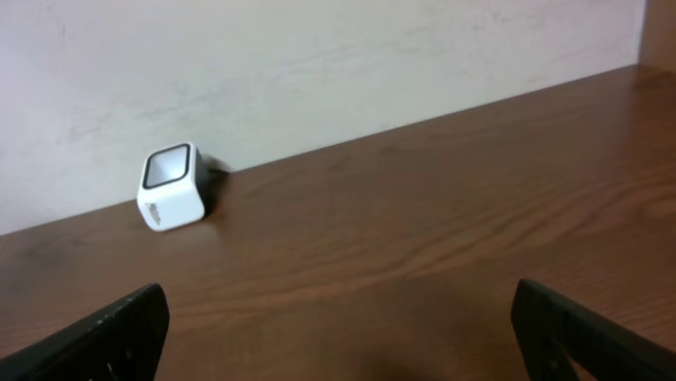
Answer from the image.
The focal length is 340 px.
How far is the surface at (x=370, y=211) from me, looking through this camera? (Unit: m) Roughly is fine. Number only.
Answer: 0.42
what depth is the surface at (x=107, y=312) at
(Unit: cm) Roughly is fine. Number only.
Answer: 8
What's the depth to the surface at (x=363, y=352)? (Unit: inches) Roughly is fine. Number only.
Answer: 10
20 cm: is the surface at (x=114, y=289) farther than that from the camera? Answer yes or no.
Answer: Yes
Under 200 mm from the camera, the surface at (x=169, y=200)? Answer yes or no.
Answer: No
